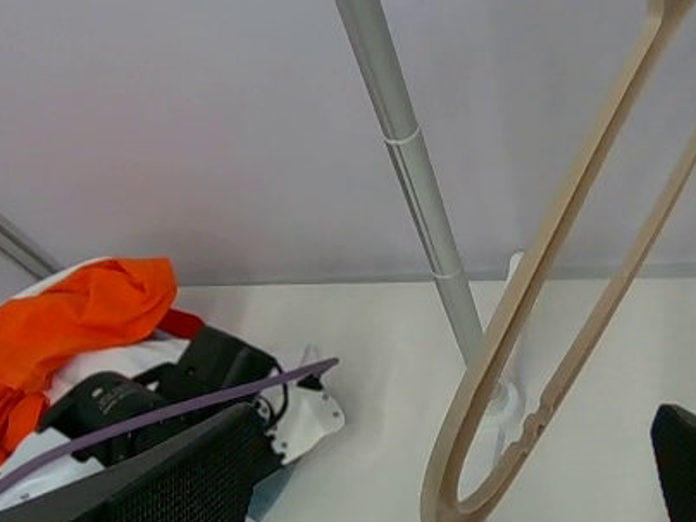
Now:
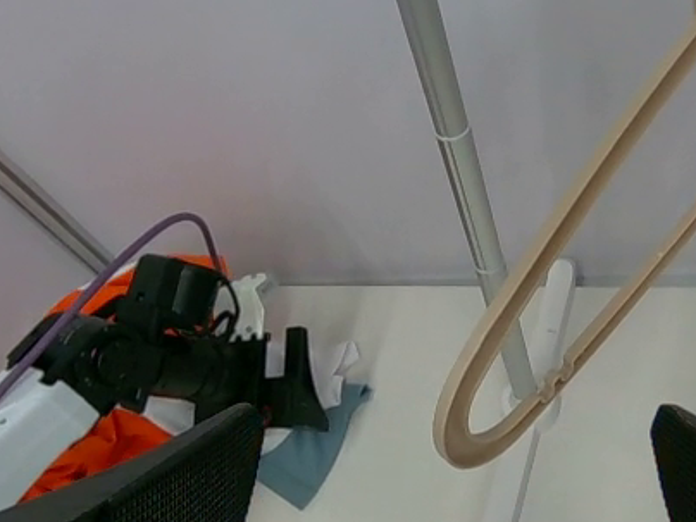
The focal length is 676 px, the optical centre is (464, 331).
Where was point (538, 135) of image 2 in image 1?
[492, 128]
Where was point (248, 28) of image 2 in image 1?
[180, 20]
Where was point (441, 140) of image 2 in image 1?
[390, 143]
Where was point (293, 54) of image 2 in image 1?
[230, 47]
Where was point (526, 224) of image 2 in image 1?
[482, 219]
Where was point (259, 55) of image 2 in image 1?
[193, 49]
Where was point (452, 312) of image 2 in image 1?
[409, 311]
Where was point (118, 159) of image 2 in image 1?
[47, 160]
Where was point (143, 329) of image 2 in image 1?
moved
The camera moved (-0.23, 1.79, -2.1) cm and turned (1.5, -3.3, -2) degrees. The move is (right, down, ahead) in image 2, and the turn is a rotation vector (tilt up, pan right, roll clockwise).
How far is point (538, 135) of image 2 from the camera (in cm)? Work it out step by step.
Match in image 1: (492, 128)
Lens distortion: small
Corrected for the turn = (492, 128) rotated by (-1.5, 3.3, 2) degrees = (538, 148)
Shift in y = 148 - 135 = 13 px
Pixels from centre = 148 - 331 = -183 px
Depth = (focal length * move down - pixels from centre * move ahead) / shift = (676 * 1.79 - (-183) * (-2.1)) / 13 = (1210.04 - 384.3) / 13 = 825.74 / 13 = 63.5 cm
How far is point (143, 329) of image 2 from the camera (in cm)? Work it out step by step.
Match in image 1: it moved, so can't triangulate
Depth by eye ≈ 55.3 cm
